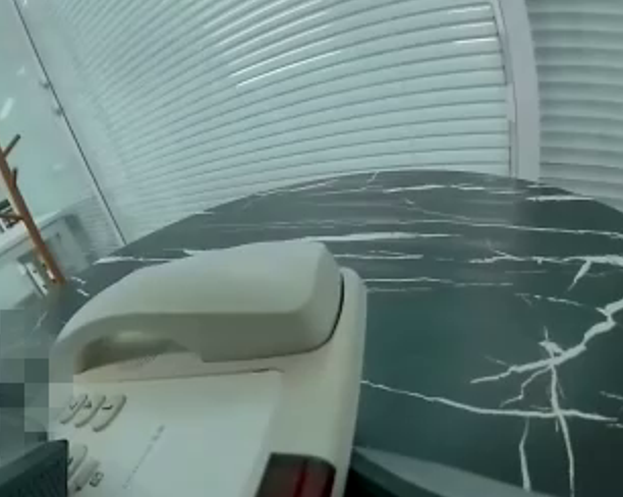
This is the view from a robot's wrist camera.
<question>Give the 3D distance separating the spot at (400,88) and the spot at (155,19). In centimeters, please. A rough figure will do. Say it as you would aloud.</question>
<answer>Fifty-one centimetres.</answer>
<question>Need to know if the spot at (131,129) is further from the camera than the spot at (400,88). (yes/no)</question>
<answer>Yes.</answer>
<question>Distance from camera: which is greater, the spot at (275,29) or the spot at (475,404)?</question>
<answer>The spot at (275,29).</answer>
<question>Say the depth of the spot at (155,19). In centimeters, please. A rough figure will do. Say it as you would aloud.</question>
<answer>Fifty-five centimetres.</answer>
<question>quick q: the spot at (387,182) farther from cam than the spot at (82,147)? (yes/no)</question>
<answer>No.</answer>
<question>what is distance between the spot at (82,147) and the spot at (131,129)
In centimeters, please. A rough figure will do. Say it as you would aloud.</question>
<answer>Twenty-eight centimetres.</answer>
